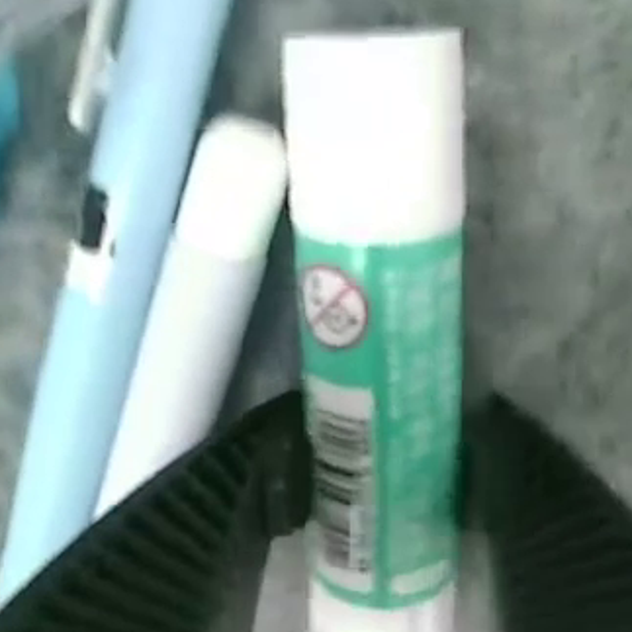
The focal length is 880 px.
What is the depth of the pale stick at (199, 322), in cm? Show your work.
Actual size ≈ 1.2 cm
Endpoints: (151, 309), (243, 335)
Apparent size = √((243 - 151)² + (335 - 309)²) = 96 px
Distance = focal length · actual size / apparent size = 880 · 1.2 / 96 = 11.0 cm
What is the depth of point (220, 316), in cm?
10.8
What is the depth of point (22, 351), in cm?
11.7
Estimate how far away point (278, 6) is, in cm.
10.4
